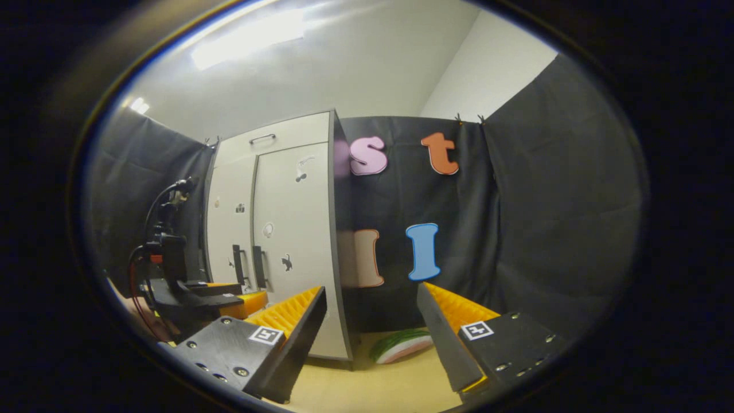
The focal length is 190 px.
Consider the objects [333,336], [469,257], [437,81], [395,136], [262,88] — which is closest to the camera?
[333,336]

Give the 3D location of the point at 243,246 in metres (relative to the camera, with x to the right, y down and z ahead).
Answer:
(-0.392, 0.130, 0.477)

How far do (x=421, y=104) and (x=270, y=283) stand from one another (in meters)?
2.60

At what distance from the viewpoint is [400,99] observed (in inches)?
74.36

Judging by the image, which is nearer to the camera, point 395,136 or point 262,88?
point 395,136

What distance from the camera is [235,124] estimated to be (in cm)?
181.7

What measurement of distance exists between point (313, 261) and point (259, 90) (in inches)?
86.31

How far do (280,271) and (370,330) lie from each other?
667mm

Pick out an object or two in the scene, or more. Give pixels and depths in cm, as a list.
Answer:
- watermelon-slice toy (402, 346): 52.9 cm
- cabinet (287, 229): 49.0 cm

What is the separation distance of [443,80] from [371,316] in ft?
7.92

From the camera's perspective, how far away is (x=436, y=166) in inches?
34.46

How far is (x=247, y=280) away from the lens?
457mm

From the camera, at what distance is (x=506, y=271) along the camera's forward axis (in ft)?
2.31

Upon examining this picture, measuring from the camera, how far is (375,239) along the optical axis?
2.725 ft

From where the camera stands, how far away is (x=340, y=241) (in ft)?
1.74

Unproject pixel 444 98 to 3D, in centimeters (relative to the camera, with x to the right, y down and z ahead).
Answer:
(78.5, -130.4, 143.9)

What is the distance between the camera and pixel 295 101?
1.71 m

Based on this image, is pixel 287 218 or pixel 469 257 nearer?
pixel 287 218
